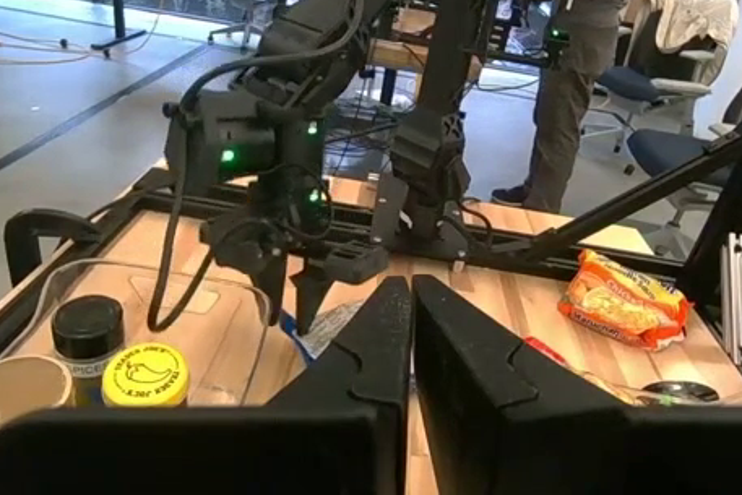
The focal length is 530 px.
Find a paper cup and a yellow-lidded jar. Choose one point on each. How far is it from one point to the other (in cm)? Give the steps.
Paper cup: pixel (23, 383), depth ≈ 29.6 cm
Yellow-lidded jar: pixel (145, 382), depth ≈ 30.9 cm
Difference in the image plane ≈ 6.5 cm
Depth difference = 30.9 - 29.6 = 1.3 cm
Total distance = sqrt(difference in the image plane^2 + depth difference^2) = sqrt(6.5^2 + 1.3^2) = 6.6 cm
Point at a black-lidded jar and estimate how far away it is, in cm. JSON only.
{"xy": [88, 331], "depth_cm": 34.3}
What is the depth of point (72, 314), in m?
0.35
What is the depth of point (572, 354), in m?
0.56
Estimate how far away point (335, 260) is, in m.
0.43
